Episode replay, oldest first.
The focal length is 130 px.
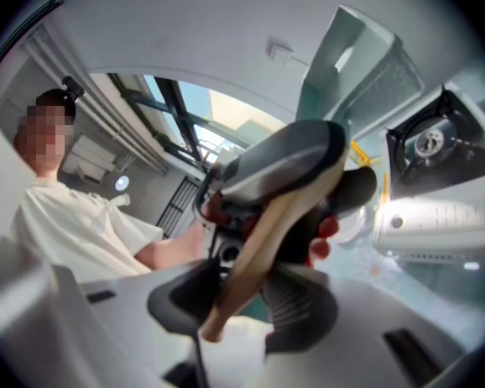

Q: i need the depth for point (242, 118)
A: Roughly 131 cm
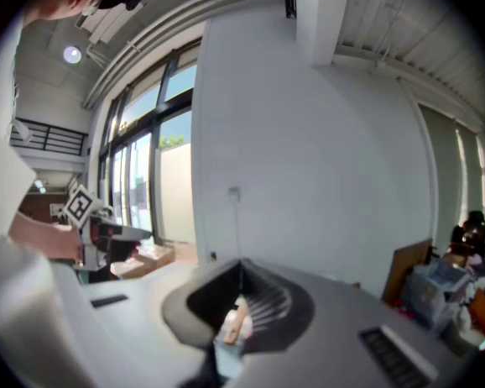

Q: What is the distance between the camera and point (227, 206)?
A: Roughly 93 cm
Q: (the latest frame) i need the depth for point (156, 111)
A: Roughly 150 cm
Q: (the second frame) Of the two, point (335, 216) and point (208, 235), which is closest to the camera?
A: Point (335, 216)
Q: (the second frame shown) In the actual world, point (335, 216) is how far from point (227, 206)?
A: Roughly 76 cm
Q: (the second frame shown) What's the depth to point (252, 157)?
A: Roughly 90 cm
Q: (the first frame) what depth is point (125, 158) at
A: Roughly 347 cm
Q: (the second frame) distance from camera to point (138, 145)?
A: Roughly 173 cm
